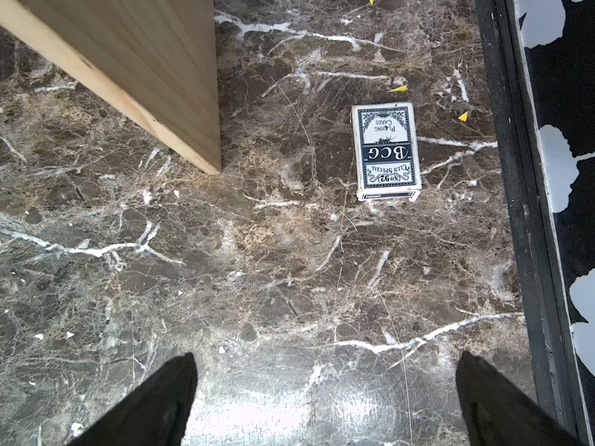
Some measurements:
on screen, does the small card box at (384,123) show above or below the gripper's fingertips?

above

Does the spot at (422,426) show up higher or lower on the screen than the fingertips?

lower

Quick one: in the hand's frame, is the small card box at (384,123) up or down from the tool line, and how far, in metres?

up 0.038 m

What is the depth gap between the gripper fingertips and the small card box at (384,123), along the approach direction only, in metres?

0.235 m

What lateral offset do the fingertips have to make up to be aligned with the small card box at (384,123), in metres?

right 0.063 m

